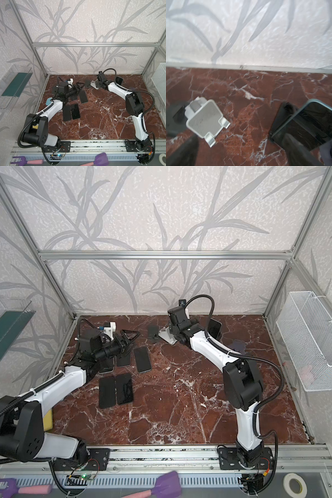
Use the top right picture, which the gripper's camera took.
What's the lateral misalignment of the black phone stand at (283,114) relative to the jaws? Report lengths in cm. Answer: right by 13.5 centimetres
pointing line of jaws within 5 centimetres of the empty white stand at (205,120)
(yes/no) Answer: no
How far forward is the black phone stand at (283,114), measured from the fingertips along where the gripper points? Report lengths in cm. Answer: 15.6 centimetres
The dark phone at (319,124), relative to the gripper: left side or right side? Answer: right
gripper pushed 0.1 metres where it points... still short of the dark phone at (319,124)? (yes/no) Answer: no
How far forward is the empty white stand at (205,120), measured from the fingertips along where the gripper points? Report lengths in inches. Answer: 3.5 inches
